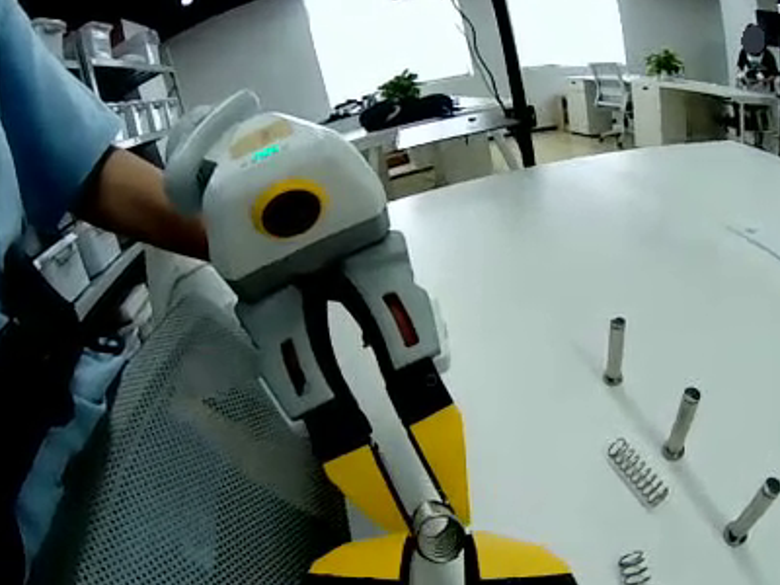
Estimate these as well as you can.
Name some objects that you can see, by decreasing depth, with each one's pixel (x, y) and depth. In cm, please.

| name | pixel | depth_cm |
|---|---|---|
| gray mesh chair | [613, 90] | 338.1 |
| green potted plant | [662, 63] | 295.1 |
| white office desk | [663, 114] | 285.1 |
| green potted plant | [404, 86] | 262.6 |
| metal pin | [613, 371] | 30.3 |
| metal pin | [673, 449] | 24.1 |
| metal pin | [439, 537] | 12.1 |

